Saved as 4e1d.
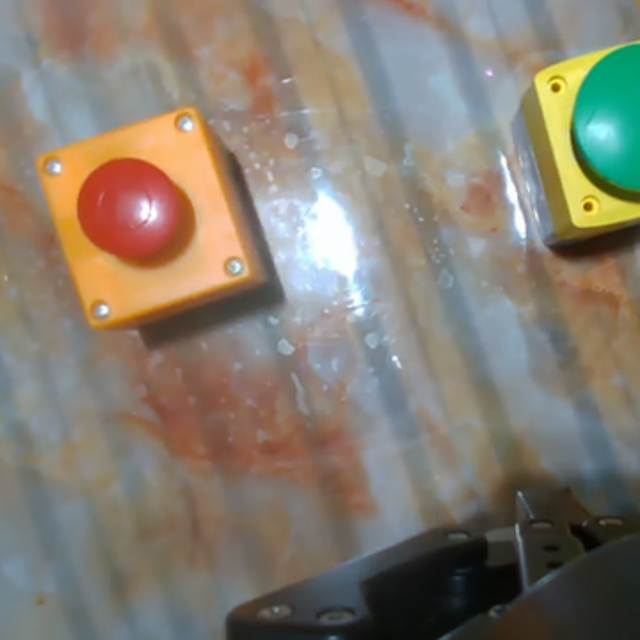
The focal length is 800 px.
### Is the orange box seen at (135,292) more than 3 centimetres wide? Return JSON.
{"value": true}

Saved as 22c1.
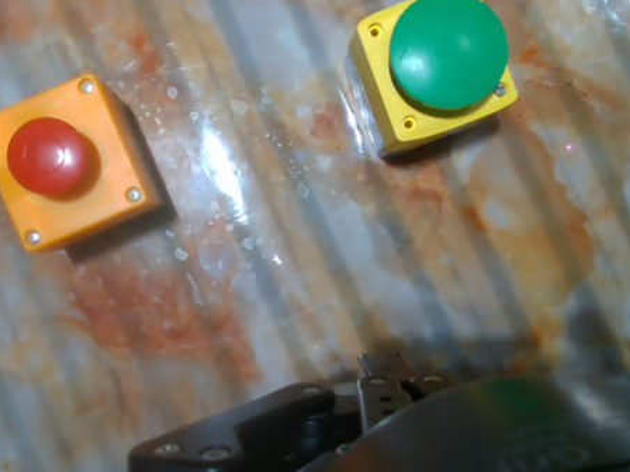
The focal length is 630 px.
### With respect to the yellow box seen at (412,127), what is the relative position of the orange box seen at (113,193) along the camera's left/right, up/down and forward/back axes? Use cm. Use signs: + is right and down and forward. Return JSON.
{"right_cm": -16.3, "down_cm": 3.6, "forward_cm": -0.1}

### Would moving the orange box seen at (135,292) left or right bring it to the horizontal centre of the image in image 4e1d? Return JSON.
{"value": "right"}

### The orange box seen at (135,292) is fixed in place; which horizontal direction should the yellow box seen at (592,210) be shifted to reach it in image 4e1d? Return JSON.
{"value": "left"}

